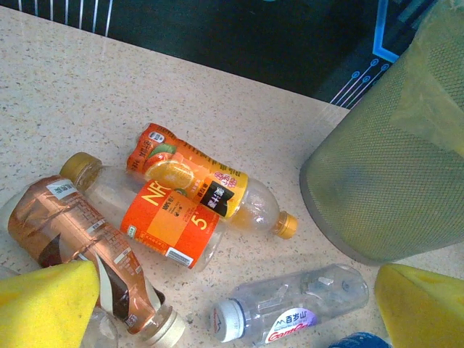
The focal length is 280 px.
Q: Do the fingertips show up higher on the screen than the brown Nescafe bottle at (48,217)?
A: No.
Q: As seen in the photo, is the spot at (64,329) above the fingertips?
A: No.
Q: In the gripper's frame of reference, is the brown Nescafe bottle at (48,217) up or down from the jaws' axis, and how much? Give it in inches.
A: For the arm to point straight at the brown Nescafe bottle at (48,217), its up/down shift in the end effector's frame is 1.9 inches down.
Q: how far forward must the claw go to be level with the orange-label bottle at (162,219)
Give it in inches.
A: Roughly 5.3 inches ahead of the tips.
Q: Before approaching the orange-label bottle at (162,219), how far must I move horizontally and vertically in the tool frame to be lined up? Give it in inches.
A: The in-plane displacement from the gripper axis to the orange-label bottle at (162,219) amounts to 2.6 inches left and 3.0 inches down.
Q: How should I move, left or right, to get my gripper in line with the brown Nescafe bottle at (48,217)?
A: Looks like left.
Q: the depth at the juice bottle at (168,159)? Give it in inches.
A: Roughly 11.3 inches.
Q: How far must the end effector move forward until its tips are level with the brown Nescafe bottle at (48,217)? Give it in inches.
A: 3.8 inches along the approach axis.
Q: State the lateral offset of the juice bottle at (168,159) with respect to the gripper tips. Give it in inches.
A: Roughly 2.7 inches left for the juice bottle at (168,159).
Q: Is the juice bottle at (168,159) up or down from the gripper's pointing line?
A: In gripper coordinates, the vertical direction toward the juice bottle at (168,159) is down.
